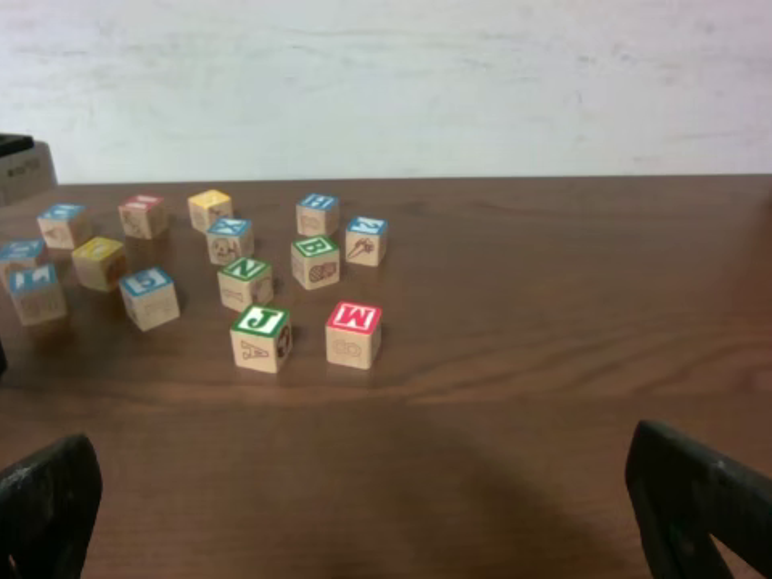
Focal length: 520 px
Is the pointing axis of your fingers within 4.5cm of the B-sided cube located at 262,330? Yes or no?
no
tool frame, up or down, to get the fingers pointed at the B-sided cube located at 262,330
down
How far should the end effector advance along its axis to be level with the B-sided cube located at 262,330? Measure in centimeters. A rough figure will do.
21
